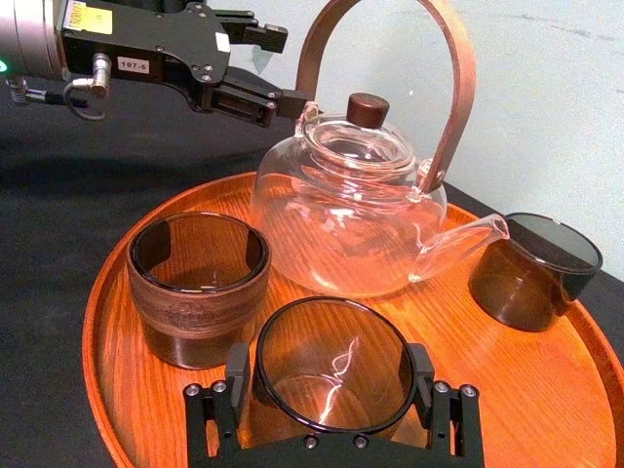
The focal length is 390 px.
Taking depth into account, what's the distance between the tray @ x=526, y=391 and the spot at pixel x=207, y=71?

I'd say 10.8 inches.

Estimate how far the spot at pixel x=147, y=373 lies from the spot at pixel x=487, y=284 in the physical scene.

Straight line: 8.9 inches.

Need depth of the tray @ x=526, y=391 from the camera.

9.0 inches, roughly.

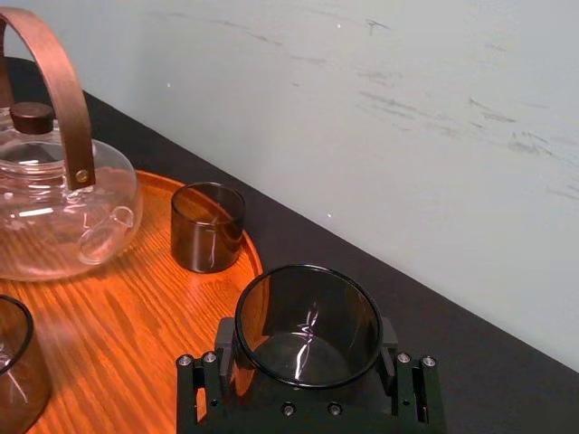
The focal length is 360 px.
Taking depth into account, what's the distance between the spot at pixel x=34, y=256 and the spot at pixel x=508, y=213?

I'd say 15.3 inches.

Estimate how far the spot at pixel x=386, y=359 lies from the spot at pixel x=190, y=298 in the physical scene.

Straight line: 7.5 inches.

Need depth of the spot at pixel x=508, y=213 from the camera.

12.7 inches, roughly.

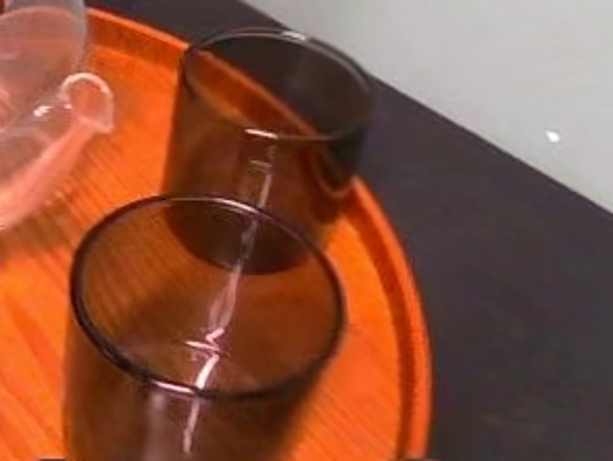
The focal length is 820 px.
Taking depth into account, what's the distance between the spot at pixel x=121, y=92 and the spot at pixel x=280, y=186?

I'd say 4.7 inches.

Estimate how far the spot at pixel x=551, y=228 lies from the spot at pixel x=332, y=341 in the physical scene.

Straight line: 7.7 inches.

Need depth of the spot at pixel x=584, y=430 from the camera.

10.8 inches, roughly.

